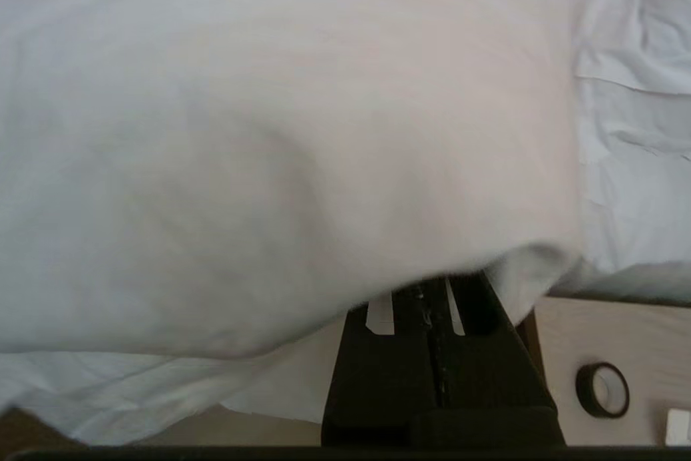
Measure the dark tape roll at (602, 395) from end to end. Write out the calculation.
Physical size ≈ 5.7 cm
Endpoints: (602, 362), (602, 417)
Size in the image = 417 − 362 = 55 px
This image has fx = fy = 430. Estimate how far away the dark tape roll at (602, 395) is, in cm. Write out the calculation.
Depth = focal length × physical size / size in the image = 430 × 5.7 / 55 = 44.6 cm
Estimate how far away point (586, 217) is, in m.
0.480
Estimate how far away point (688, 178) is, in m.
0.549
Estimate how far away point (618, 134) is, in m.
0.481
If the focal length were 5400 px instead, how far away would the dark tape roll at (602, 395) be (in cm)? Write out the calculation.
Depth = focal length × physical size / size in the image = 5400 × 5.7 / 55 = 559.6 cm
